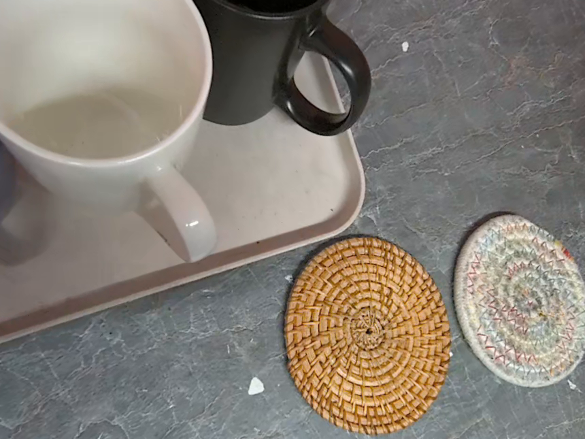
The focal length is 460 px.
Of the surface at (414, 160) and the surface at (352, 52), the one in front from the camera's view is the surface at (352, 52).
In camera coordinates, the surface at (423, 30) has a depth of 34.3 centimeters.
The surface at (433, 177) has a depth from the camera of 31.6 centimeters.
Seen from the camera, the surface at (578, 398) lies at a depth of 30.9 centimeters.
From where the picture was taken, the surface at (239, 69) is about 22.2 centimeters away.
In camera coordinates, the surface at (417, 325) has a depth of 28.2 centimeters.
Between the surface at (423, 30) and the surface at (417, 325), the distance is 20.2 centimeters.
